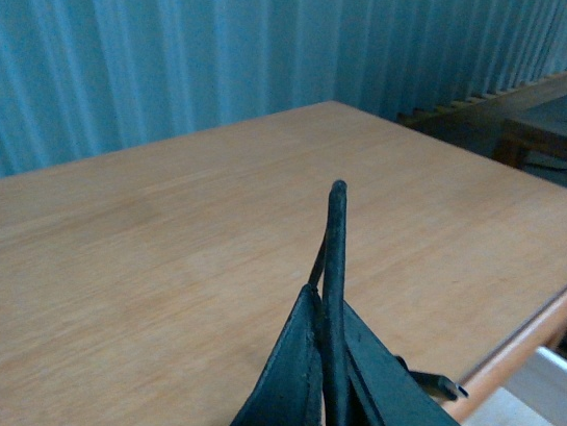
<question>What distance is there between point (54, 317) and point (49, 211)? Give it in centimeters. Round it. Don't use digits.</question>
<answer>Fifteen centimetres.</answer>
<question>Quick one: point (131, 181) or point (262, 378), which is farther out from the camera?</question>
<answer>Point (131, 181).</answer>
<question>For this image, determine the depth of point (385, 423). Give it in centimeters. Round it. Don't use digits.</question>
<answer>Six centimetres.</answer>
<question>From this vantage point, how far off is point (49, 211)? Give it in centimeters. Round it. Don't use digits.</question>
<answer>Thirty-seven centimetres.</answer>
